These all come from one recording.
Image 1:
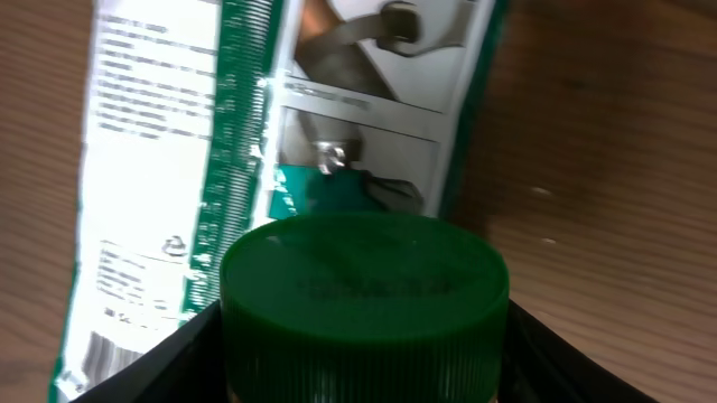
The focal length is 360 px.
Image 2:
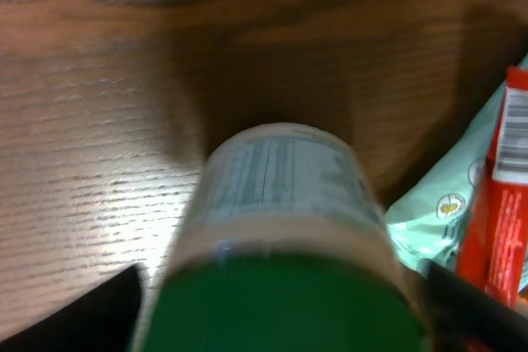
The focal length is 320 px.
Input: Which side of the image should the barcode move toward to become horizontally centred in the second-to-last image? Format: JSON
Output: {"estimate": "right"}
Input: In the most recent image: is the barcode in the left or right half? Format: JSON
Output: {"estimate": "right"}
